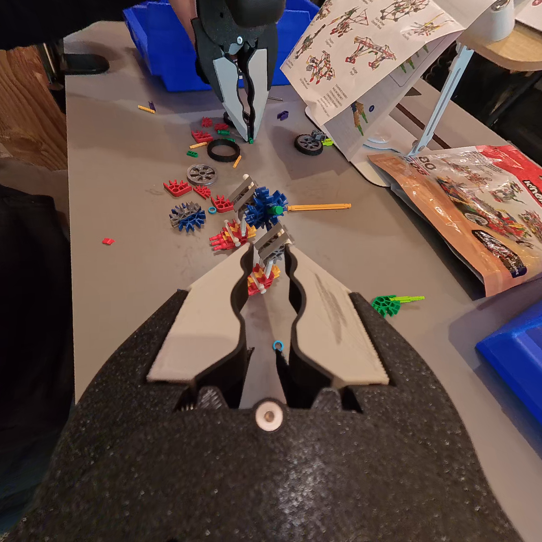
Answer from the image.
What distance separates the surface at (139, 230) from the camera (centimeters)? 24.2 cm.
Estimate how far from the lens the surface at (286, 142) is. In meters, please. 0.359 m.
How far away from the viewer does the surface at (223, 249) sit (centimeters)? 24.4 cm.
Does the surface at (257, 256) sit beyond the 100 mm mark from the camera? Yep.
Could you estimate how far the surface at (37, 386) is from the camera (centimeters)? 23.6 cm.
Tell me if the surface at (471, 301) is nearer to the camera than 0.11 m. Nope.
